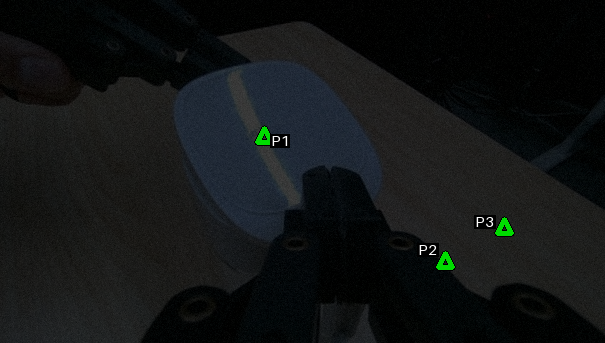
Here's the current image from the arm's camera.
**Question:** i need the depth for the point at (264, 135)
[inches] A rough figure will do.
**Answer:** 5

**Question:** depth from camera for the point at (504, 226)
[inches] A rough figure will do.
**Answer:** 10

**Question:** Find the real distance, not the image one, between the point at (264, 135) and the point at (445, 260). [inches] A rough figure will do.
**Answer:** 7

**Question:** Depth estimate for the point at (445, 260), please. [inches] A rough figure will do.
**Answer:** 9

